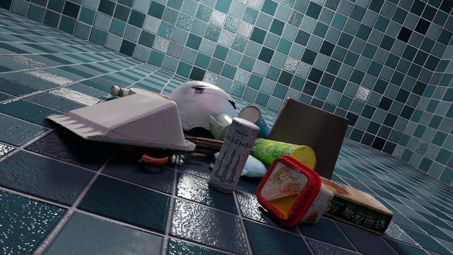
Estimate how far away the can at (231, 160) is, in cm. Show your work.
Opposite edges: (247, 120), (219, 191)
True size across the view ≈ 15.3 cm
Size in the image = √((247 − 219)² + (191 − 120)²) = 76 px
Focal length ≈ 320 px
Distance from the camera = focal length × true size ÷ size in the image = 320 × 15.3 ÷ 76 = 64.4 cm
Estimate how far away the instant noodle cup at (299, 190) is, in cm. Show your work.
Opposite edges: (264, 175), (323, 212)
True size across the view ≈ 14.1 cm
Size in the image = √((323 − 264)² + (212 − 175)²) = 70 px
Distance from the camera = focal length × true size ÷ size in the image = 320 × 14.1 ÷ 70 = 64.5 cm
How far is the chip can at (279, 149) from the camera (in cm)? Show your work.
Opposite edges: (251, 149), (316, 160)
True size across the view ≈ 16.7 cm
Size in the image = √((316 − 251)² + (160 − 149)²) = 66 px
Distance from the camera = focal length × true size ÷ size in the image = 320 × 16.7 ÷ 66 = 81.0 cm
